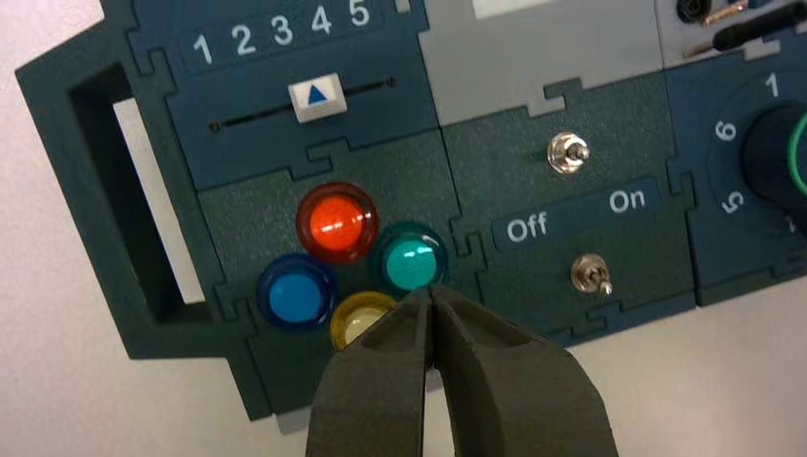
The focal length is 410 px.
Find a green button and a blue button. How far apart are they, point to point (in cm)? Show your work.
Green button: pixel (410, 257), depth ≈ 16.3 cm
Blue button: pixel (295, 294), depth ≈ 16.0 cm
Offset in the image plane ≈ 4.7 cm
Depth offset = 16.3 − 16.0 = 0.3 cm
Total distance = √(offset in the image plane² + depth offset²) = √(4.7² + 0.3²) = 4.7 cm
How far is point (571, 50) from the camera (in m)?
0.167
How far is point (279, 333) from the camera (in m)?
0.170
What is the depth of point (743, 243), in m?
0.186
